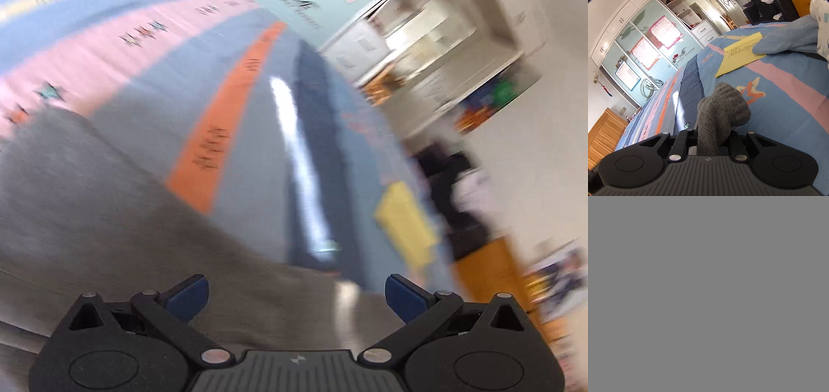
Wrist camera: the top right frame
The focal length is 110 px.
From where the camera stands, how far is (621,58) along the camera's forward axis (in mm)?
1853

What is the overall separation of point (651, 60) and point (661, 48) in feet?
1.129

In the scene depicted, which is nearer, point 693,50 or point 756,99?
point 756,99

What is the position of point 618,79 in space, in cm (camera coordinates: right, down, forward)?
(-217.5, -43.9, 203.8)

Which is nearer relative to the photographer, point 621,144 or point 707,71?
point 707,71

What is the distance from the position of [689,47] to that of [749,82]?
2144mm

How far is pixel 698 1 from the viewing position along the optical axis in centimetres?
325.9

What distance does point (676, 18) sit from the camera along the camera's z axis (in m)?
1.768

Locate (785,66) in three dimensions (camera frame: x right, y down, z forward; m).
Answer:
(0.183, -0.076, 0.216)

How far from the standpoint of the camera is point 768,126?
162 millimetres

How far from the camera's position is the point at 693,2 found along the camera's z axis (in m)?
3.119

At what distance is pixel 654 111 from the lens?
76.2 centimetres

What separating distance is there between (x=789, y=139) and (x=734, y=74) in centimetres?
27.1

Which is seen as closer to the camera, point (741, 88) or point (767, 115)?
point (767, 115)

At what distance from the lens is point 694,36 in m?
2.021

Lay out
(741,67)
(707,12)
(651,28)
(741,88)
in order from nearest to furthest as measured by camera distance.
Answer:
(741,88)
(741,67)
(651,28)
(707,12)

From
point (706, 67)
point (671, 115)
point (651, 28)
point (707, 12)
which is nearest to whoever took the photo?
point (671, 115)

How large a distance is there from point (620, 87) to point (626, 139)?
1.851 metres

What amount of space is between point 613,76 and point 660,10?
73.54 inches

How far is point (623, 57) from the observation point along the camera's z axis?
1.866 m

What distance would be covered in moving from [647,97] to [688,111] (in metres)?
2.444

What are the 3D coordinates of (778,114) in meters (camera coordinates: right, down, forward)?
(0.117, 0.028, 0.161)

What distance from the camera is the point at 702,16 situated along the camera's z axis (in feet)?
10.958
